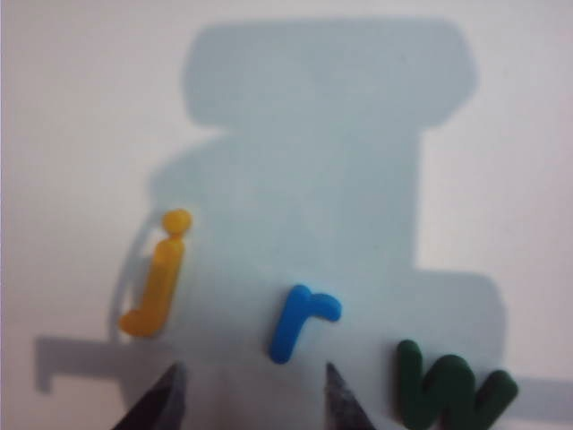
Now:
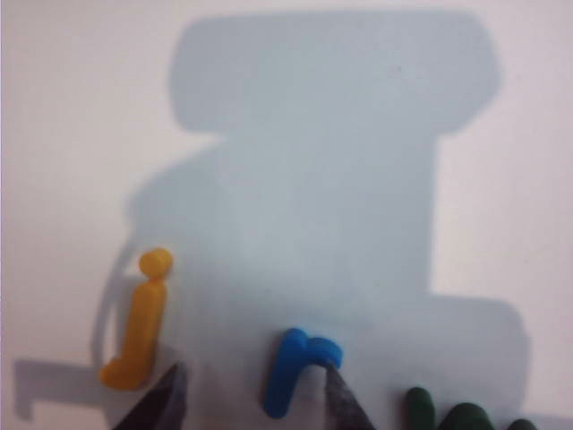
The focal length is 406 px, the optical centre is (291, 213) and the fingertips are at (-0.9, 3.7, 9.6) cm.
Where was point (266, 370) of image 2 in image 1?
[273, 319]
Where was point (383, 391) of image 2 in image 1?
[377, 342]
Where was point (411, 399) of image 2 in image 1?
[401, 350]
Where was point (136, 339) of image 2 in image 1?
[155, 290]
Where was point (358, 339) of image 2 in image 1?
[356, 295]
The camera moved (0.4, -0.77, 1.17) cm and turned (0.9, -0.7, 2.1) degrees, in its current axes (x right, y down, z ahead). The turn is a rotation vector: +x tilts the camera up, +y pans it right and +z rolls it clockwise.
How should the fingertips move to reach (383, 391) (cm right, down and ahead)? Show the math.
Match in image 1: (377, 342)
Lens distortion: small
Without the rotation = (377, 342) rotated by (-0.9, 0.7, -2.1) degrees = (387, 346)
Disparity in y = 346 - 391 = -45 px
Pixels from centre = 346 - 213 = 133 px
Depth = (focal length · move down - pixels from centre · move ahead) / disparity = (406 · (-0.77) - 133 · 1.17) / (-45) = (-312.62 - 155.61) / (-45) = -468.23 / (-45) = 10.4 cm
Right of the camera = (x - centre x) · depth / focal length = (383 - 291) · 10.4 / 406 = 2.4 cm
Down from the camera = (y - centre y) · depth / focal length = (391 - 213) · 10.4 / 406 = 4.6 cm
From the fingertips = (right, down, depth) - fingertips = (2.4, 4.6, 10.4) - (-0.9, 3.7, 9.6) = (3.3, 0.9, 0.8) cm
Between the fingers? maybe
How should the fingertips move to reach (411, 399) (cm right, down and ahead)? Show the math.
Match in image 1: (401, 350)
Lens distortion: small
Without the rotation = (401, 350) rotated by (-0.9, 0.7, -2.1) degrees = (412, 353)
Disparity in y = 353 - 399 = -46 px
Pixels from centre = 353 - 213 = 140 px
Depth = (focal length · move down - pixels from centre · move ahead) / disparity = (406 · (-0.77) - 140 · 1.17) / (-46) = (-312.62 - 163.8) / (-46) = -476.42 / (-46) = 10.4 cm
Right of the camera = (x - centre x) · depth / focal length = (411 - 291) · 10.4 / 406 = 3.1 cm
Down from the camera = (y - centre y) · depth / focal length = (399 - 213) · 10.4 / 406 = 4.8 cm
From the fingertips = (right, down, depth) - fingertips = (3.1, 4.8, 10.4) - (-0.9, 3.7, 9.6) = (4.0, 1.1, 0.8) cm
Between the fingers? maybe
